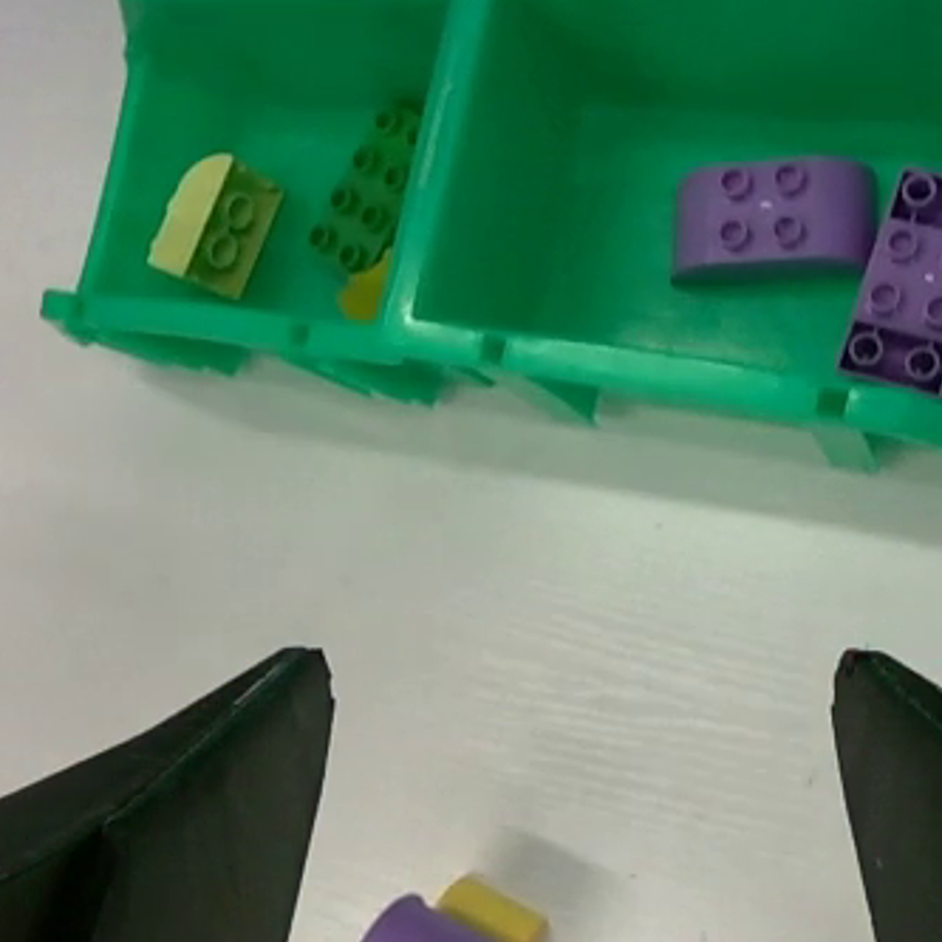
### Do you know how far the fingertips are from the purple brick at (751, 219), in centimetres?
21.9 cm

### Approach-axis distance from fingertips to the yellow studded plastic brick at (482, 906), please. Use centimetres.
5.5 cm

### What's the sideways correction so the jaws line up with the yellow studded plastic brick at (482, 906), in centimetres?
left: 3.0 cm

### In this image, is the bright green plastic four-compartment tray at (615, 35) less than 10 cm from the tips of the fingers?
no

